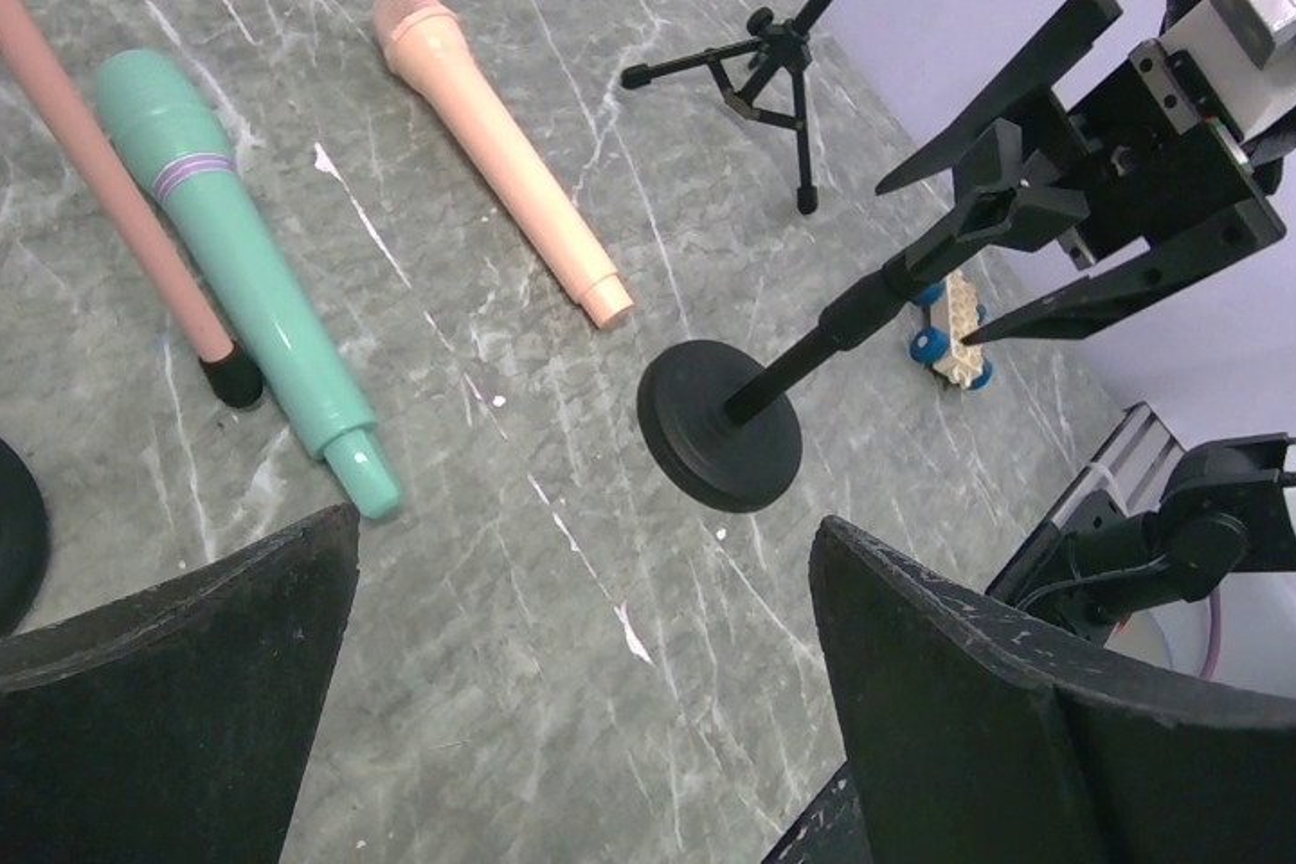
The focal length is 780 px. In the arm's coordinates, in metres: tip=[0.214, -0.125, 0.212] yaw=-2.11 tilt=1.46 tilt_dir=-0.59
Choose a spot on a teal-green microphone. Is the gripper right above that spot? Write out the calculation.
Teal-green microphone: at (162, 126)
Spot straight below the gripper: (359, 724)
Gap right in the picture ≈ -0.136 m
Gap up in the picture ≈ 0.224 m
Picture right, in the arm's axes = (cos(yaw), sin(yaw)) = (cos(-2.11), sin(-2.11)) = (-0.513, -0.858)
Picture up, in the arm's axes = (-sin(yaw), cos(yaw)) = (0.858, -0.513)
Move = gap right * picture right + gap up * picture up = -0.136 * (-0.513, -0.858) + 0.224 * (0.858, -0.513) = (0.262, 0.002) m
Target = tip + move = (0.214, -0.125) + (0.262, 0.002) = (0.476, -0.123) m
Distance to move = sqrt(0.262^2 + 0.002^2) = 0.262 m
Lined up (within 0.02 m)? 0.262 >= 0.02, so no
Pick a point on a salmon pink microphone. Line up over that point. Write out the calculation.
Salmon pink microphone: at (474, 103)
Spot straight below the gripper: (359, 724)
Gap right in the picture ≈ -0.006 m (measured in the arm's xy plane; from this camera angle, the point appears right of the landing spot)
Gap up in the picture ≈ 0.333 m
Picture right, in the arm's axes = (cos(yaw), sin(yaw)) = (cos(-2.11), sin(-2.11)) = (-0.513, -0.858)
Picture up, in the arm's axes = (-sin(yaw), cos(yaw)) = (0.858, -0.513)
Move = gap right * picture right + gap up * picture up = -0.006 * (-0.513, -0.858) + 0.333 * (0.858, -0.513) = (0.289, -0.166) m
Target = tip + move = (0.214, -0.125) + (0.289, -0.166) = (0.503, -0.291) m
Distance to move = sqrt(0.289^2 + (-0.166)^2) = 0.333 m
Lined up before the move (within 0.02 m)? 0.333 >= 0.02, so no
